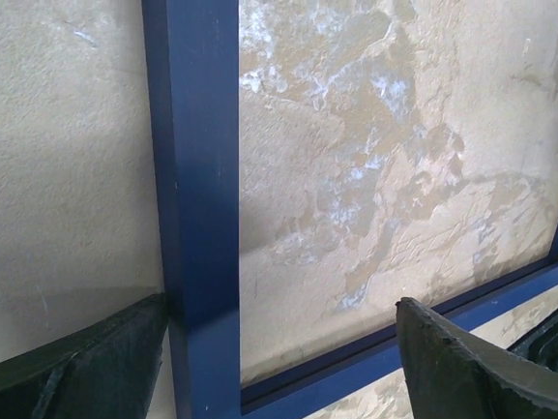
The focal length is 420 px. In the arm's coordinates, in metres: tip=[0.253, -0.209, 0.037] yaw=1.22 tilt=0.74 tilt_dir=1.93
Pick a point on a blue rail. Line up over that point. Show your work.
Blue rail: pixel (201, 193)
Going straight down, the gripper lands at: (246, 275)
Offset right in the picture ≈ -0.020 m
Offset up in the picture ≈ 0.041 m
Picture right, in the arm's axes = (cos(yaw), sin(yaw)) = (cos(1.22), sin(1.22)) = (0.344, 0.939)
Picture up, in the arm's axes = (-sin(yaw), cos(yaw)) = (-0.939, 0.344)
Move = offset right · picture right + offset up · picture up = -0.020 · (0.344, 0.939) + 0.041 · (-0.939, 0.344) = (-0.045, -0.005) m
New position = tip + move = (0.253, -0.209) + (-0.045, -0.005) = (0.208, -0.214) m
Distance to move = √((-0.045)² + (-0.005)²) = 0.045 m
Lined up before moving (within 0.02 m)? 0.045 ≥ 0.02, so no
